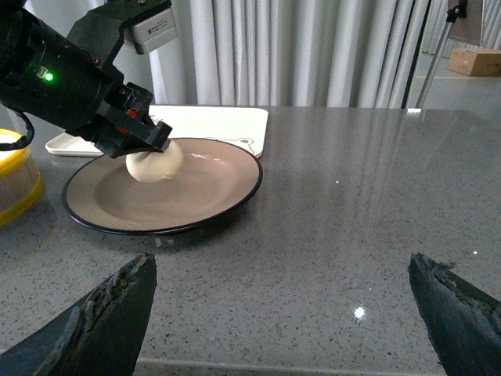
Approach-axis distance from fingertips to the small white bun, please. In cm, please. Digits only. 24.1
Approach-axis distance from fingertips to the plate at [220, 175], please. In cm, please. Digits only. 29.1
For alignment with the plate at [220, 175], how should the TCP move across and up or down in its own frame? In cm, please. left: 4.9, then down: 11.8
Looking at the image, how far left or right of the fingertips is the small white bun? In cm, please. left: 12.3
